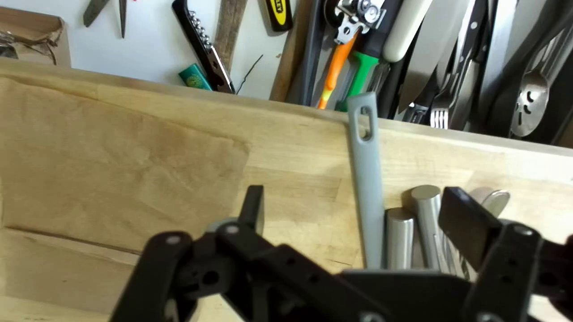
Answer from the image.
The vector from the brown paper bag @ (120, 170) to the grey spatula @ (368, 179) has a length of 18 centimeters.
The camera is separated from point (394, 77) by 40 centimeters.
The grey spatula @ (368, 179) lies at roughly 25 centimeters from the camera.
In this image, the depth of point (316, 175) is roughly 26 centimeters.
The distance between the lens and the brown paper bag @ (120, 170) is 24 centimeters.
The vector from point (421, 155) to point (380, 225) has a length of 7 centimeters.
